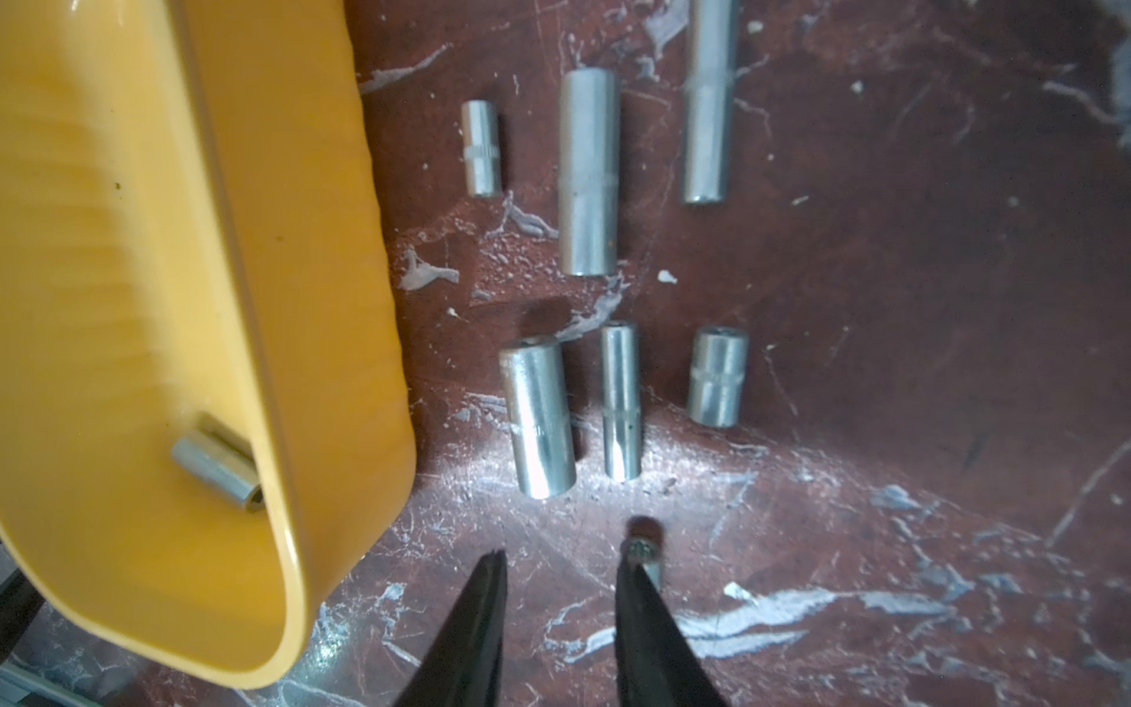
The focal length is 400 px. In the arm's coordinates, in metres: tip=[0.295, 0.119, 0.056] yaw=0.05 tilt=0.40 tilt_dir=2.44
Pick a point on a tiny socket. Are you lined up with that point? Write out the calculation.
Tiny socket: pixel (640, 548)
Spot straight below the gripper: (600, 474)
Error right in the picture ≈ 0.015 m
Error up in the picture ≈ -0.021 m
Picture right, in the arm's axes = (cos(yaw), sin(yaw)) = (cos(0.05), sin(0.05)) = (0.999, 0.050)
Picture up, in the arm's axes = (-sin(yaw), cos(yaw)) = (-0.050, 0.999)
Move = error right · picture right + error up · picture up = 0.015 · (0.999, 0.050) + (-0.021) · (-0.050, 0.999) = (0.016, -0.020) m
Target = tip + move = (0.295, 0.119) + (0.016, -0.020) = (0.311, 0.099) m
Distance to move = √(0.016² + (-0.020)²) = 0.026 m
Lined up (within 0.02 m)? 0.026 ≥ 0.02, so no
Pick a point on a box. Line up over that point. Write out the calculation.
Box: pixel (293, 245)
Spot straight below the gripper: (600, 474)
Error right in the picture ≈ -0.069 m
Error up in the picture ≈ 0.073 m
Picture right, in the arm's axes = (cos(yaw), sin(yaw)) = (cos(0.05), sin(0.05)) = (0.999, 0.050)
Picture up, in the arm's axes = (-sin(yaw), cos(yaw)) = (-0.050, 0.999)
Move = error right · picture right + error up · picture up = -0.069 · (0.999, 0.050) + 0.073 · (-0.050, 0.999) = (-0.073, 0.069) m
Target = tip + move = (0.295, 0.119) + (-0.073, 0.069) = (0.222, 0.188) m
Distance to move = √((-0.073)² + 0.069²) = 0.100 m
Lined up to begin with (within 0.02 m)? 0.100 ≥ 0.02, so no
